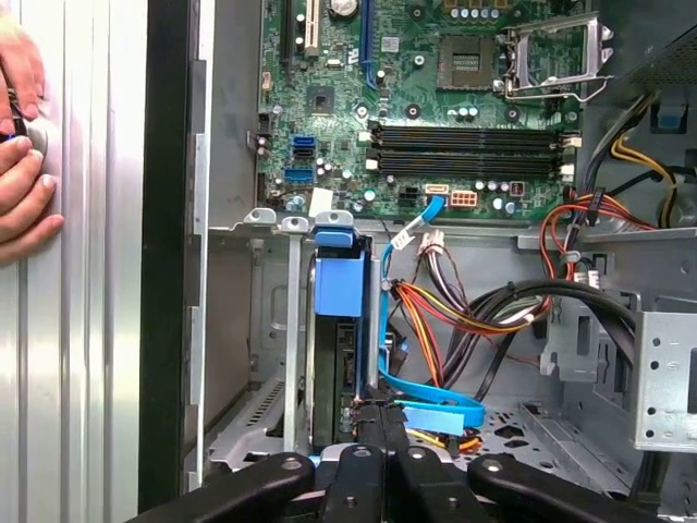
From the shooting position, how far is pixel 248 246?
340 millimetres

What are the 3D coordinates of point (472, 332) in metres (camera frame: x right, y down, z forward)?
(0.079, 0.042, 0.274)

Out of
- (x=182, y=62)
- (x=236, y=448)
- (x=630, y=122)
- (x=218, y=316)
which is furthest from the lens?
(x=630, y=122)

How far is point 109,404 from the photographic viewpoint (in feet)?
1.216

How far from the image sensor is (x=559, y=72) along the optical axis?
31.6 centimetres

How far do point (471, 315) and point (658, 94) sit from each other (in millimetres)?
207

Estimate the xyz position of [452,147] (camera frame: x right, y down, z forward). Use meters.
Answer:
(0.078, -0.089, 0.320)

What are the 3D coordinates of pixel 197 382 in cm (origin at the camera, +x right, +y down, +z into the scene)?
(-6.7, 5.2, 19.1)

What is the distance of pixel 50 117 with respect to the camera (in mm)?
365

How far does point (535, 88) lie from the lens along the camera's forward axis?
1.031ft

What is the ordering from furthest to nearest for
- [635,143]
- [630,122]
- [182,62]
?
1. [635,143]
2. [630,122]
3. [182,62]

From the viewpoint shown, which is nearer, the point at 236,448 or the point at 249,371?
the point at 236,448

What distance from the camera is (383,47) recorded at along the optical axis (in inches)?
12.86

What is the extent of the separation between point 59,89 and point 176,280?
0.295m

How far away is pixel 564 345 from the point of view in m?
0.285

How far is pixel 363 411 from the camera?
0.527 ft

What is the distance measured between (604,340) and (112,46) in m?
0.462

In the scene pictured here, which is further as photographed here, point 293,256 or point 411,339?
point 411,339

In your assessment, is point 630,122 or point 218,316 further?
point 630,122

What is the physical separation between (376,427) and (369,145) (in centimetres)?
23.5

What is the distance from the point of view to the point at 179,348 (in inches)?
7.29

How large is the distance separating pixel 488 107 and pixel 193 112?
226 millimetres

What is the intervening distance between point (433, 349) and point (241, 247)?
157mm
